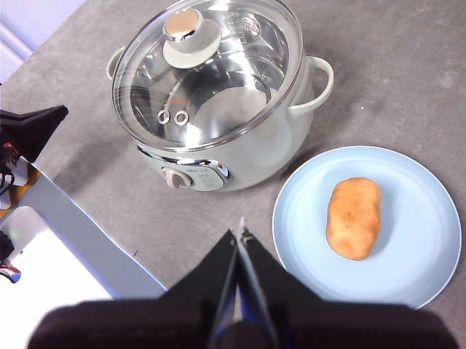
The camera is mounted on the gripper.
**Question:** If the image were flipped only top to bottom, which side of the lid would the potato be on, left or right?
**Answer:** right

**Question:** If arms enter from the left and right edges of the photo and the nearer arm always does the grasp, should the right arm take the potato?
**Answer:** yes

